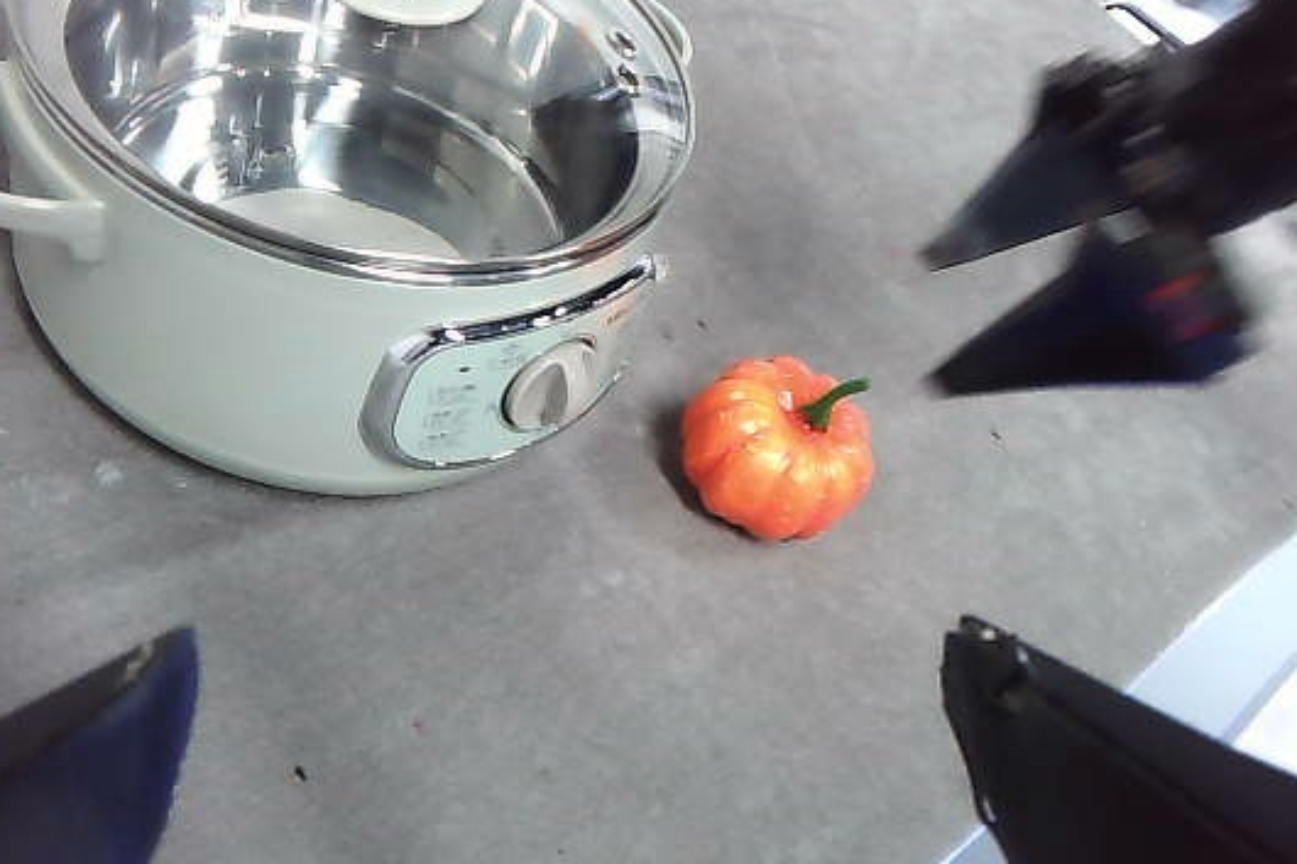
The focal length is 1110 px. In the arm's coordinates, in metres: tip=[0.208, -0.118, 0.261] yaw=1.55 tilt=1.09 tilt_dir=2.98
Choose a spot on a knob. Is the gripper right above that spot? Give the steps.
Knob: pixel (549, 390)
Where the gripper would land: below the image
Offset right in the image: about 0.039 m
Offset up in the image: about 0.213 m
Image right, in the arm's axes = (cos(yaw), sin(yaw)) = (cos(1.55), sin(1.55)) = (0.021, 1.000)
Image up, in the arm's axes = (-sin(yaw), cos(yaw)) = (-1.000, 0.021)
Move = offset right * image right + offset up * image up = 0.039 * (0.021, 1.000) + 0.213 * (-1.000, 0.021) = (-0.212, 0.043) m
Target = tip + move = (0.208, -0.118) + (-0.212, 0.043) = (-0.004, -0.075) m
Distance to move = sqrt((-0.212)^2 + 0.043^2) = 0.216 m
Lined up (within 0.02 m)? 0.216 >= 0.02, so no
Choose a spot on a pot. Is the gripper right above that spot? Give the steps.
Pot: pixel (348, 138)
Where the gripper would land: below the image
Offset right in the image: about -0.052 m
Offset up in the image: about 0.360 m
Image right, in the arm's axes = (cos(yaw), sin(yaw)) = (cos(1.55), sin(1.55)) = (0.021, 1.000)
Image up, in the arm's axes = (-sin(yaw), cos(yaw)) = (-1.000, 0.021)
Move = offset right * image right + offset up * image up = -0.052 * (0.021, 1.000) + 0.360 * (-1.000, 0.021) = (-0.361, -0.044) m
Target = tip + move = (0.208, -0.118) + (-0.361, -0.044) = (-0.153, -0.162) m
Distance to move = sqrt((-0.361)^2 + (-0.044)^2) = 0.364 m
Lined up (within 0.02 m)? 0.364 >= 0.02, so no
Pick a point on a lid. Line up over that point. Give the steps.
Lid: pixel (392, 121)
Where the gripper would land: below the image
Offset right in the image: about -0.034 m
Offset up in the image: about 0.358 m
Image right, in the arm's axes = (cos(yaw), sin(yaw)) = (cos(1.55), sin(1.55)) = (0.021, 1.000)
Image up, in the arm's axes = (-sin(yaw), cos(yaw)) = (-1.000, 0.021)
Move = offset right * image right + offset up * image up = -0.034 * (0.021, 1.000) + 0.358 * (-1.000, 0.021) = (-0.359, -0.026) m
Target = tip + move = (0.208, -0.118) + (-0.359, -0.026) = (-0.151, -0.144) m
Distance to move = sqrt((-0.359)^2 + (-0.026)^2) = 0.360 m
Lined up already (within 0.02 m)? 0.360 >= 0.02, so no
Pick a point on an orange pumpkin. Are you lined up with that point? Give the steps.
Orange pumpkin: pixel (779, 456)
Where the gripper would land: below the image
Offset right in the image: about 0.144 m
Offset up in the image: about 0.228 m
Image right, in the arm's axes = (cos(yaw), sin(yaw)) = (cos(1.55), sin(1.55)) = (0.021, 1.000)
Image up, in the arm's axes = (-sin(yaw), cos(yaw)) = (-1.000, 0.021)
Move = offset right * image right + offset up * image up = 0.144 * (0.021, 1.000) + 0.228 * (-1.000, 0.021) = (-0.225, 0.149) m
Target = tip + move = (0.208, -0.118) + (-0.225, 0.149) = (-0.017, 0.031) m
Distance to move = sqrt((-0.225)^2 + 0.149^2) = 0.270 m
Lined up (within 0.02 m)? 0.270 >= 0.02, so no
